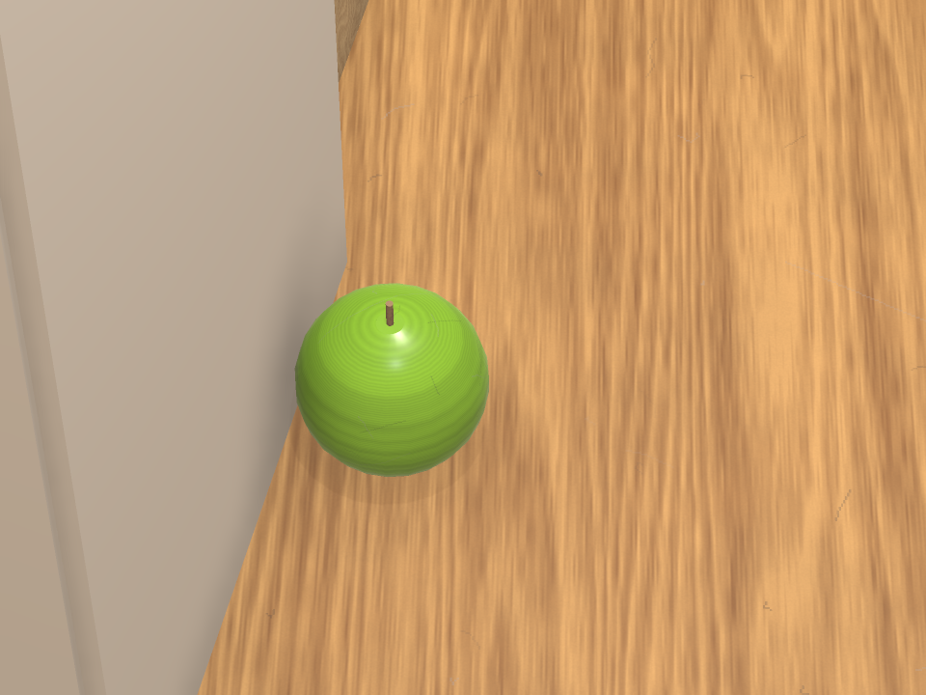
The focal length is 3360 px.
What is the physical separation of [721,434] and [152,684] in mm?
237

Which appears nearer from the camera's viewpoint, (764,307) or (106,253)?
(106,253)

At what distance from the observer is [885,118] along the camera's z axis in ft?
4.086

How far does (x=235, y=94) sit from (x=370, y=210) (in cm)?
23.4

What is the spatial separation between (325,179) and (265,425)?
8.8cm

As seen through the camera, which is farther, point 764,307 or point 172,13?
point 764,307

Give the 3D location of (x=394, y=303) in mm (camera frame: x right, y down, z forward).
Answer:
(-23, -15, 1114)

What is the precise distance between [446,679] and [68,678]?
17.2 centimetres

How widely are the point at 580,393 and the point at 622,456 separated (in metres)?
0.031

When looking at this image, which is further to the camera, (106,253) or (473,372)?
(473,372)

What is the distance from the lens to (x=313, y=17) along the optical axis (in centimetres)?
107.4

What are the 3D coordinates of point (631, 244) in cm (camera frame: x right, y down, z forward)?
(6.1, -3.7, 120.7)

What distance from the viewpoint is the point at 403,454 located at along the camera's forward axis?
1.109m

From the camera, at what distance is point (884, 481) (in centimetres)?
114.1

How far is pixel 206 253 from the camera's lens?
0.989 m

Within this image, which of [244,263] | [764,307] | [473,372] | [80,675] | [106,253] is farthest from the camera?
[764,307]

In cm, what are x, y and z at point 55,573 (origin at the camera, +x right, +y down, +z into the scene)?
(-11.1, 6.2, 91.7)

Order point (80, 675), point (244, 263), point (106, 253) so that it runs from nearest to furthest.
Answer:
point (106, 253) < point (80, 675) < point (244, 263)

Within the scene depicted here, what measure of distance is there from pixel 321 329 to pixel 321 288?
5.2 cm

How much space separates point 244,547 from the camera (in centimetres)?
111.9

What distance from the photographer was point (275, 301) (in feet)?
3.594

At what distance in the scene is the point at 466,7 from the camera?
1.283 m

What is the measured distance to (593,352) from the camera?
117.6 cm
